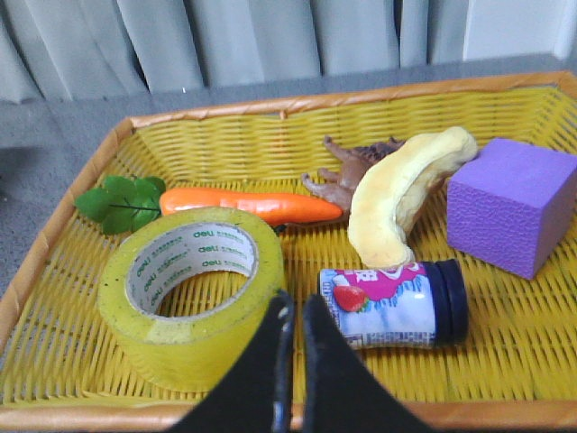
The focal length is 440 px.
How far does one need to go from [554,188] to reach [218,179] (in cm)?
27.7

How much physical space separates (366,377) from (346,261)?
0.832 ft

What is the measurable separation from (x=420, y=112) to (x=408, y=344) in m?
0.219

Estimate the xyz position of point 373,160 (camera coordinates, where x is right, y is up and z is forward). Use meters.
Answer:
(0.067, 0.039, 0.363)

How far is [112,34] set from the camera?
0.559 m

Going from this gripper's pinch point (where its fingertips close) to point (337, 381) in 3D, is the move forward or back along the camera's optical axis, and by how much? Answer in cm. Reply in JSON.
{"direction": "back", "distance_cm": 4.3}

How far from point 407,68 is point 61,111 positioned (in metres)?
0.470

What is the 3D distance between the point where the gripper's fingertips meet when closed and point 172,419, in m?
0.105

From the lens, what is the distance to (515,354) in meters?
0.257

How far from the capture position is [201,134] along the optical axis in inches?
16.31

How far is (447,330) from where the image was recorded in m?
0.239

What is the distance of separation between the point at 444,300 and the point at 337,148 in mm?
183

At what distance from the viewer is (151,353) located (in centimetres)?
23.6

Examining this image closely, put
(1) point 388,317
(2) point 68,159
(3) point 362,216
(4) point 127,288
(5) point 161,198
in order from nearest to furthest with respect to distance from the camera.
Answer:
(1) point 388,317 < (4) point 127,288 < (3) point 362,216 < (5) point 161,198 < (2) point 68,159

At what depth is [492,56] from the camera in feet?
1.923

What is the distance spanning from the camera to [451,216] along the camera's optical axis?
1.009 ft

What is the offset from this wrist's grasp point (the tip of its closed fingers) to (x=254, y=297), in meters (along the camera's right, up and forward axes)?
(-0.022, -0.019, 0.132)

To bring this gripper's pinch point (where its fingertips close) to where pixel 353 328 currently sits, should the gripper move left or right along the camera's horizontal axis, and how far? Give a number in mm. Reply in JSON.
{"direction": "right", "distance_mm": 33}

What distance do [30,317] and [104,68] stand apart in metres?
0.424

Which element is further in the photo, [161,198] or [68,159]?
[68,159]

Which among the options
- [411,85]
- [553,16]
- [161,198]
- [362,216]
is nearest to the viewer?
[362,216]

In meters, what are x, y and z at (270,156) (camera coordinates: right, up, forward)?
(-0.020, 0.047, 0.412)

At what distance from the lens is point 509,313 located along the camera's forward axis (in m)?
0.277

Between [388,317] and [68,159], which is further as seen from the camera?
[68,159]

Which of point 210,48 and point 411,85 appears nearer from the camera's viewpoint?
point 411,85

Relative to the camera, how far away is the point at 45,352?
258 millimetres

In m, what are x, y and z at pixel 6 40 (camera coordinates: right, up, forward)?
(-0.377, 0.221, 0.588)
